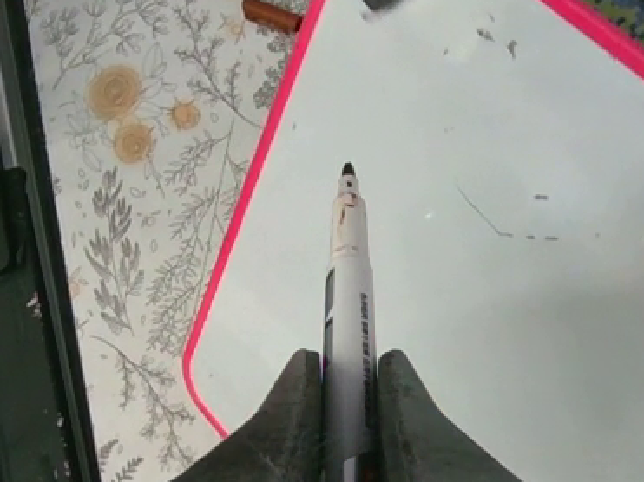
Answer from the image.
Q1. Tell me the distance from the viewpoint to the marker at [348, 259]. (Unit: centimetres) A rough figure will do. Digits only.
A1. 15

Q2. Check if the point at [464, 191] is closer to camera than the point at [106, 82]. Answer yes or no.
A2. Yes.

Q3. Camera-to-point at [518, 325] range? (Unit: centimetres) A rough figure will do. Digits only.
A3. 26

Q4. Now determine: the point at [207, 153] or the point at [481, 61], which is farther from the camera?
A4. point at [207, 153]

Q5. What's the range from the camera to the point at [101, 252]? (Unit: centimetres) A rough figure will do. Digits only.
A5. 49

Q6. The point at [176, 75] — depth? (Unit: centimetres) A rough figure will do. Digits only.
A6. 51

